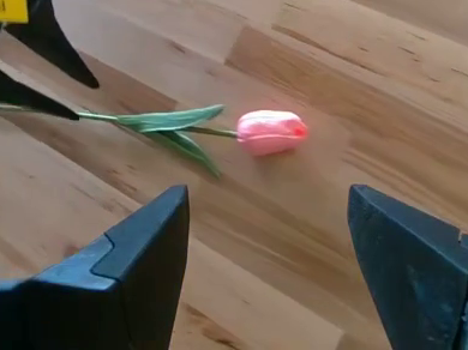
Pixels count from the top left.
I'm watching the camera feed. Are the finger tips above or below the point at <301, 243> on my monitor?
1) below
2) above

2

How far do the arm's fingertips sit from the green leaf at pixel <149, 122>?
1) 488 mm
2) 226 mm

2

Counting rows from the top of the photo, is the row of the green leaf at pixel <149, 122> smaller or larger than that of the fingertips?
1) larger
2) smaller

2

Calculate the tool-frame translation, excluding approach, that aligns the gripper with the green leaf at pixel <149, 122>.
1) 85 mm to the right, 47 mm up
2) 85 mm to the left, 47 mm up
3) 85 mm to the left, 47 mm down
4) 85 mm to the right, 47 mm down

3

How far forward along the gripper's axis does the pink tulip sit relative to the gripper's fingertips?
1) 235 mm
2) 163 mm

2

